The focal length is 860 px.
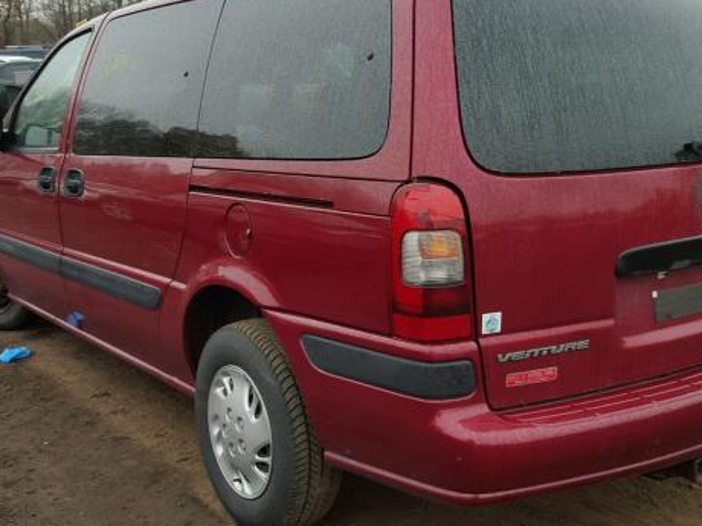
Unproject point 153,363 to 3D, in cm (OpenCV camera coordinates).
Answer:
(-79, 40, 350)

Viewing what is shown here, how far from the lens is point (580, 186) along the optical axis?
226 cm

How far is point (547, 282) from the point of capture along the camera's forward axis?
2.24 m

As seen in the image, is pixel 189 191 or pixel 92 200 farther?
pixel 92 200

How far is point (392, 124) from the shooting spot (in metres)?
2.28

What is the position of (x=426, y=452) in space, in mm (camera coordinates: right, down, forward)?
(195, 486, 2229)

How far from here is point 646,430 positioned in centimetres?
230

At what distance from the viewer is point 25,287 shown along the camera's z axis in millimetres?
4572

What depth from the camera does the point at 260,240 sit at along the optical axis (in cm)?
265

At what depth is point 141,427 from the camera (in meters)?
3.86

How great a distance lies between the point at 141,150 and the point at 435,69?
1535mm

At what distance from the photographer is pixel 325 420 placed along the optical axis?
2.50 meters

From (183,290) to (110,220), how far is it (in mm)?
649

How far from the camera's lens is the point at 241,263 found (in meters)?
2.76

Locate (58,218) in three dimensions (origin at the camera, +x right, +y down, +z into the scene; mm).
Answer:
(-1332, -204, 3971)

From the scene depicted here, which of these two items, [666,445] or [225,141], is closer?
[666,445]

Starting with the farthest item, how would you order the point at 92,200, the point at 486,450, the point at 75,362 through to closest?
1. the point at 75,362
2. the point at 92,200
3. the point at 486,450

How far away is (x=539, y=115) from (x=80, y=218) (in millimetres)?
2270

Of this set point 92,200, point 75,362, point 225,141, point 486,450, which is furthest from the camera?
point 75,362

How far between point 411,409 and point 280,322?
22.0 inches

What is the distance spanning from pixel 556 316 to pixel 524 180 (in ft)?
1.21

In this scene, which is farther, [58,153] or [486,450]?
[58,153]

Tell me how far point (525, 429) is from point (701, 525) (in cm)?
116
